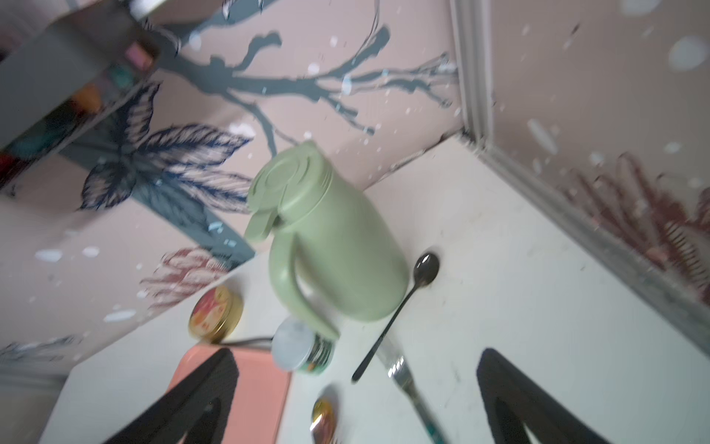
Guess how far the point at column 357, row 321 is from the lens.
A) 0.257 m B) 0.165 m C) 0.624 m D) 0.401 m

D

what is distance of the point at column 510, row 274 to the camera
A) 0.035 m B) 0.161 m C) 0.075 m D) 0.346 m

D

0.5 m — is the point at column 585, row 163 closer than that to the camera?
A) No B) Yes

B

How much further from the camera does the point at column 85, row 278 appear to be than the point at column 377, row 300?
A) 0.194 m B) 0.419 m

A

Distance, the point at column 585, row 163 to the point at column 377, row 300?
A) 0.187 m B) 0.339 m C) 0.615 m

B

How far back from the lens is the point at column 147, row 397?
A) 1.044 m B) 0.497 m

B

